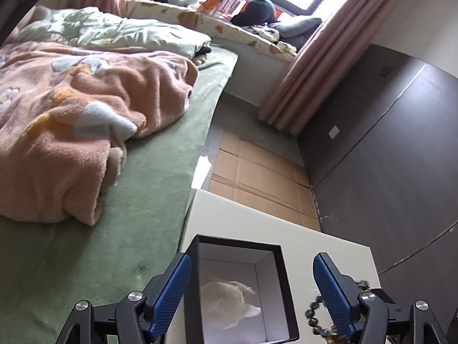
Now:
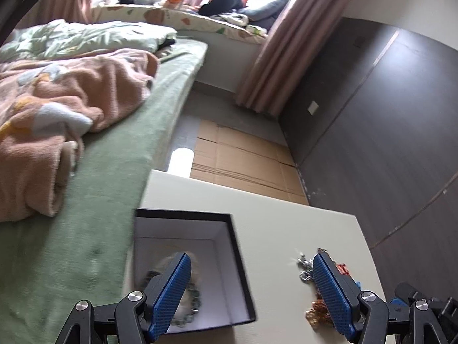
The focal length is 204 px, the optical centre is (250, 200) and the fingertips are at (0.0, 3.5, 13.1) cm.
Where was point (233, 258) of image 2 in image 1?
[278, 283]
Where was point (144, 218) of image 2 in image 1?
[202, 243]
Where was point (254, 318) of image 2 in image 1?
[296, 337]
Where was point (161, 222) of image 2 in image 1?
[216, 248]
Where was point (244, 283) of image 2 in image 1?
[289, 305]
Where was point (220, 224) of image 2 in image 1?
[266, 252]
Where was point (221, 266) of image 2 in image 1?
[260, 288]
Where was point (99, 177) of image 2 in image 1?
[143, 189]
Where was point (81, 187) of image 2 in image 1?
[123, 197]
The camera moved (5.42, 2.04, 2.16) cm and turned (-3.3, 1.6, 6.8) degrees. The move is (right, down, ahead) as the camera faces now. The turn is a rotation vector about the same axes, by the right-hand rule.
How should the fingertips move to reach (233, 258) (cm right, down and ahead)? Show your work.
Same point in image 1: (278, 283)
Lens distortion: too large to triangulate
Depth by eye: about 19.7 cm
Right of the camera: about -1.8 cm
Down from the camera: about 5.7 cm
Offset = (right, down, depth) - fingertips = (-1.8, 5.7, 19.7) - (0.0, 3.5, 13.1) = (-1.8, 2.2, 6.6) cm
Between the fingers? no
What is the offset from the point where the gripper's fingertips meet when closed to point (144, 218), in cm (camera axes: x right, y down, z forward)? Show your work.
Same point in image 1: (202, 243)
Lens distortion: too large to triangulate
Depth by eye: about 17.8 cm
Right of the camera: about -10.4 cm
Down from the camera: about 1.7 cm
Offset = (right, down, depth) - fingertips = (-10.4, 1.7, 17.8) - (0.0, 3.5, 13.1) = (-10.4, -1.8, 4.7) cm
Between the fingers? no
